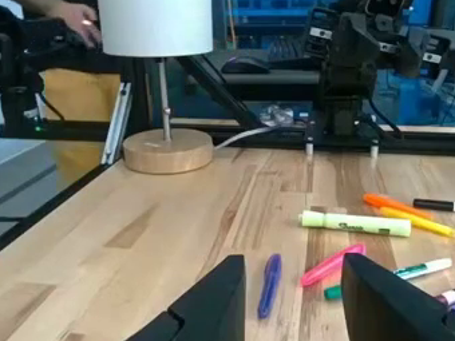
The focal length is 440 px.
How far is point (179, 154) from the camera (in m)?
0.642
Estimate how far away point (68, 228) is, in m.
0.494
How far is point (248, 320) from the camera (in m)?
0.353
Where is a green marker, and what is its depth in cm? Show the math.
Pixel: (378, 225)
Edges: (299, 217), (409, 228)
Size in the image = √((409 − 299)² + (228 − 217)²) = 111 px
True size ≈ 12.0 cm
Depth = focal length × true size ÷ size in the image = 440 × 12.0 ÷ 111 = 47.6 cm
